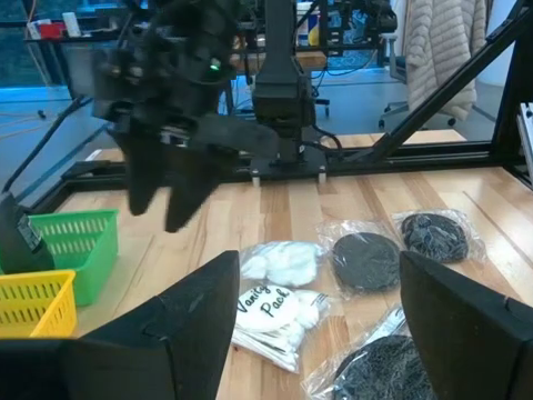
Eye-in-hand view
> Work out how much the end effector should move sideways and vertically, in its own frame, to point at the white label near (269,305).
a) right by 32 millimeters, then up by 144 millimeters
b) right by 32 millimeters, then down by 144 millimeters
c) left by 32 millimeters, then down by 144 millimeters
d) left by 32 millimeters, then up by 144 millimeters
c
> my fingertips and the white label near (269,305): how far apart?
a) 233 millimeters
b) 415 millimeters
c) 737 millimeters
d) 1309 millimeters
a
